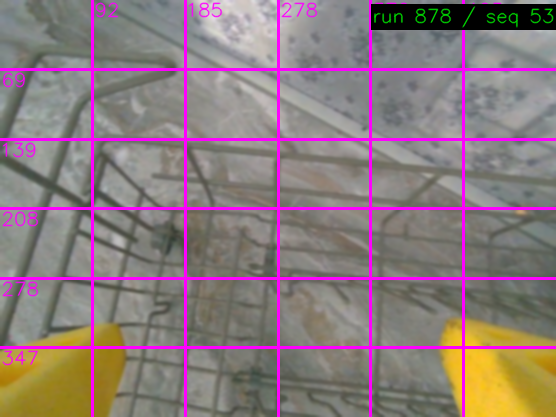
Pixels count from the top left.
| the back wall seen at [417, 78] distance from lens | 13.3in |
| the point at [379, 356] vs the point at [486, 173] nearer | the point at [486, 173] |
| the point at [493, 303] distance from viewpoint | 14.0in |
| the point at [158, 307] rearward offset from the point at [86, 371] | 10.8in |
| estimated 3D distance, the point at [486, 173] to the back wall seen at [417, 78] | 6.0in |
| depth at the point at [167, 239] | 13.5in |
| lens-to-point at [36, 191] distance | 15.3in |
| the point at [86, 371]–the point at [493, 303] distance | 15.5in |
